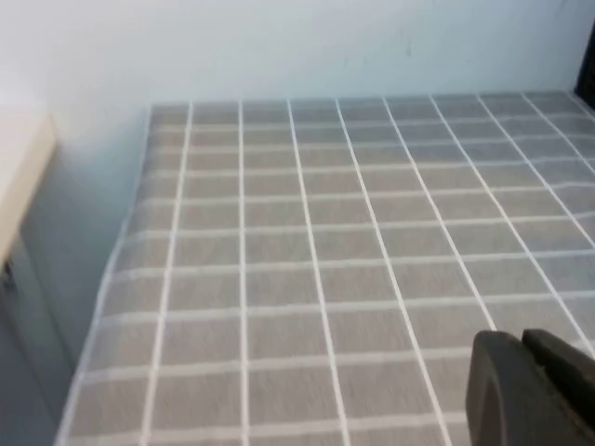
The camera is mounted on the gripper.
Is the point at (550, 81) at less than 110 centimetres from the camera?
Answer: yep
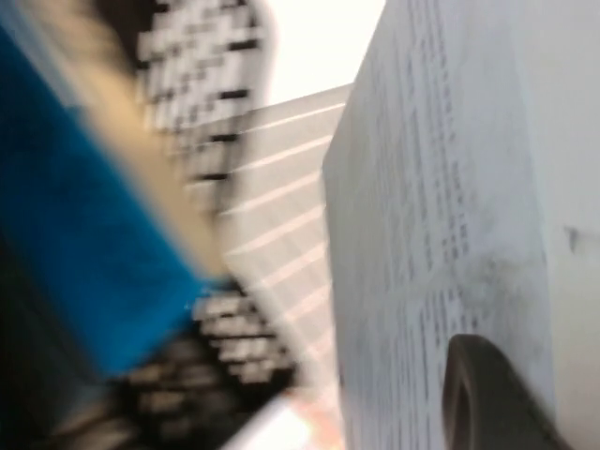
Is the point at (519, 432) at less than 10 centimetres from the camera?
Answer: yep
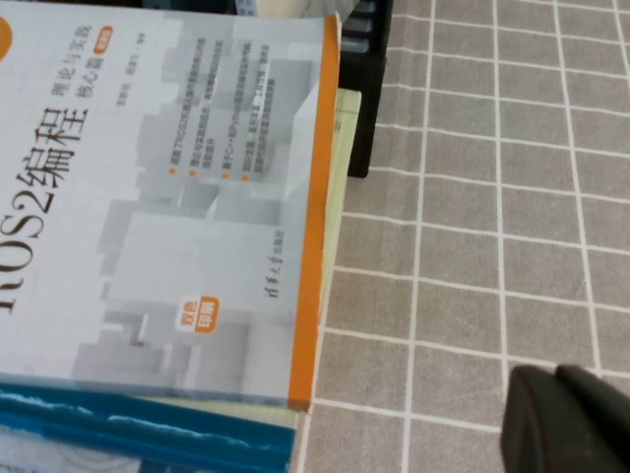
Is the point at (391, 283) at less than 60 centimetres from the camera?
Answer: yep
